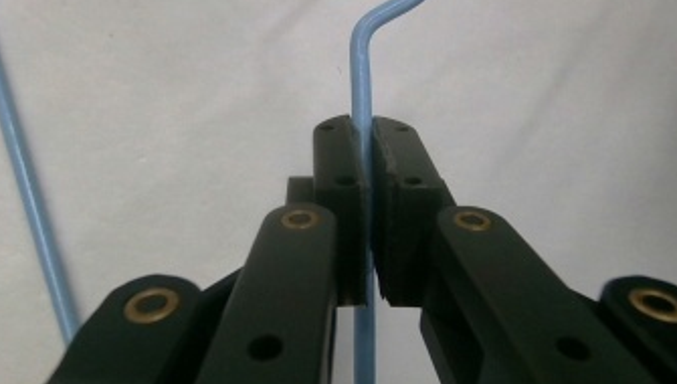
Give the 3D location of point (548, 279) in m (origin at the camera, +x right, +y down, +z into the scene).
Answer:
(0.025, 0.011, 0.053)

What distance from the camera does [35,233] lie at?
0.391 feet

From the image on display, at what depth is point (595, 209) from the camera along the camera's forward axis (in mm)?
165

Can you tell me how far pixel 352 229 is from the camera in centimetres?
7.0

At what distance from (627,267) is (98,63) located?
0.196m

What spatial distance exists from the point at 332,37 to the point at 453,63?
0.155ft

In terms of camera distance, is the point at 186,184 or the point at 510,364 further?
the point at 186,184

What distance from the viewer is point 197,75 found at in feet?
0.466

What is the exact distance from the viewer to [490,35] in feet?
0.574

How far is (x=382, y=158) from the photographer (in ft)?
0.265

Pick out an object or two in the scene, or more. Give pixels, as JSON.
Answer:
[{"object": "thin wire", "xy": [360, 65]}]

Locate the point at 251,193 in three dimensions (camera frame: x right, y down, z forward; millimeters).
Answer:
(-27, 0, 136)

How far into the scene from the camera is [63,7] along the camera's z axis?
0.138 meters

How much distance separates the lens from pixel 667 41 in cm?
19.8

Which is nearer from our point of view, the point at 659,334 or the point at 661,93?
the point at 659,334

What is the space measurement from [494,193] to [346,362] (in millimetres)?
78

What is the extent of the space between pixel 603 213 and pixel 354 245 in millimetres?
136

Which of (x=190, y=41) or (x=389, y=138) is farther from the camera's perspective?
(x=190, y=41)
